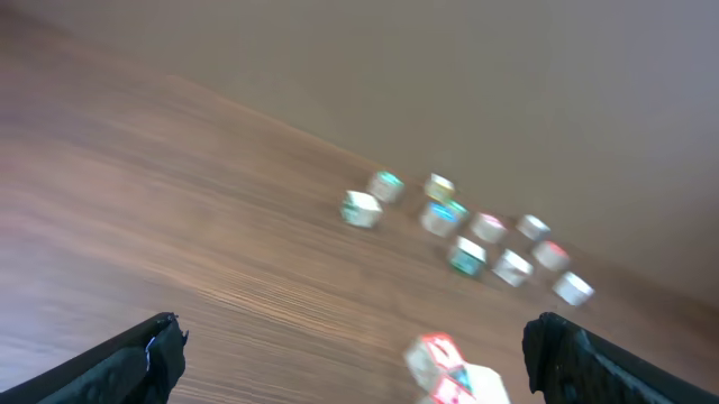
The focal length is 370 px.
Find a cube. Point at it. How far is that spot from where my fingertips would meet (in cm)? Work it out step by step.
Where the fingertips would meet: pixel (356, 332), depth ≈ 9.5 cm
Cube: pixel (361, 209), depth ≈ 42.4 cm
Forward = object depth - fingertip depth = 42.4 - 9.5 = 32.9 cm
Right of the fingertips ≈ 0.2 cm
Down from the fingertips ≈ -2.7 cm
Total distance = sqrt(forward^2 + right^2 + down^2) = sqrt(32.9^2 + 0.2^2 + (-2.7)^2) = 33.0 cm
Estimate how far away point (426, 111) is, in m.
0.570
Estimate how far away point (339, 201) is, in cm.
46.7
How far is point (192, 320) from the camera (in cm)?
25.6
